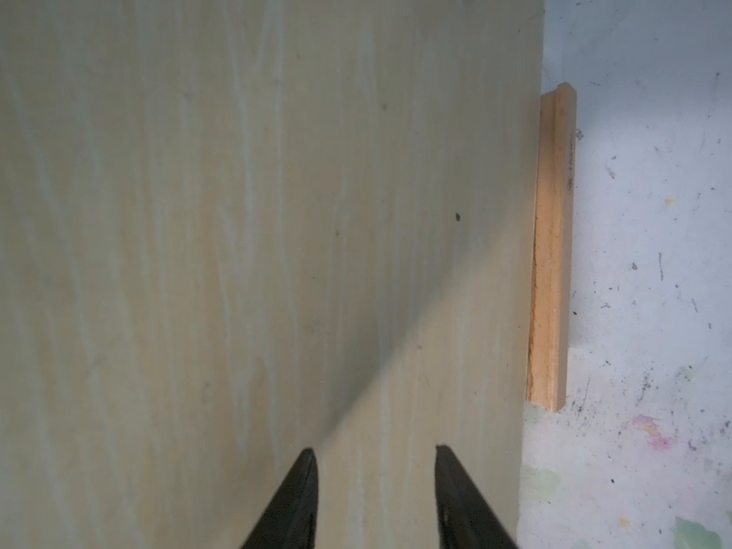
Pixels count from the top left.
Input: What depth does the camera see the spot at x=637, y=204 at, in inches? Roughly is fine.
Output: Close to 9 inches.
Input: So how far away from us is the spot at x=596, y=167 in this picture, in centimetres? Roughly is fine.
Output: Close to 24 centimetres.
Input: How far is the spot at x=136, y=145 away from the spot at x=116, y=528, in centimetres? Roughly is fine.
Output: Just about 8 centimetres.
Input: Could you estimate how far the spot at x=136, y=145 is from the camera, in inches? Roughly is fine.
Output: Roughly 3 inches from the viewpoint.
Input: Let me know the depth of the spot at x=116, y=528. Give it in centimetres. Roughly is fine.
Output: 7 centimetres, roughly.
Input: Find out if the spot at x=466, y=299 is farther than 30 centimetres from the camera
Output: Nope.
